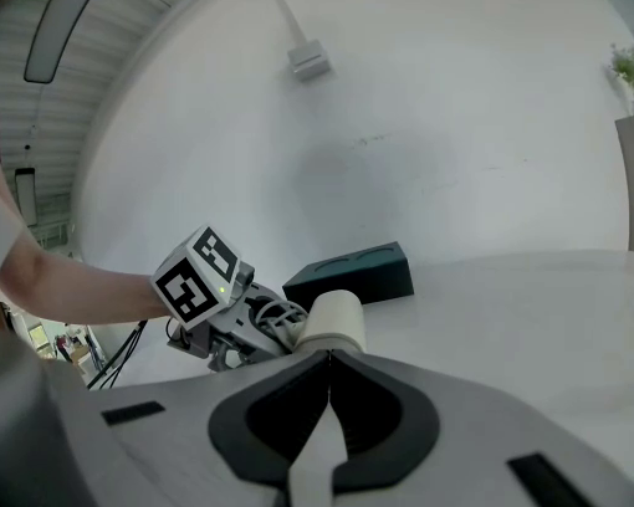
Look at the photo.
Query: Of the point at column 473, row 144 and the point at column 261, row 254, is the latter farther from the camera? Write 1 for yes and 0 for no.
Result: 1
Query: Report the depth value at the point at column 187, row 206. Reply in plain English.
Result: The camera is 59.2cm from the point at column 187, row 206.
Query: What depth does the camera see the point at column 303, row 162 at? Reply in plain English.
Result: Maybe 43.9cm.
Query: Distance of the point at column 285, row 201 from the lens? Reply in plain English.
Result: That's 47.9cm.
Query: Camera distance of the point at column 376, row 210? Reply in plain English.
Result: It's roughly 41.6cm from the lens.
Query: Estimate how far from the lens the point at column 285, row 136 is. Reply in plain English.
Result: I'd say 43.6cm.
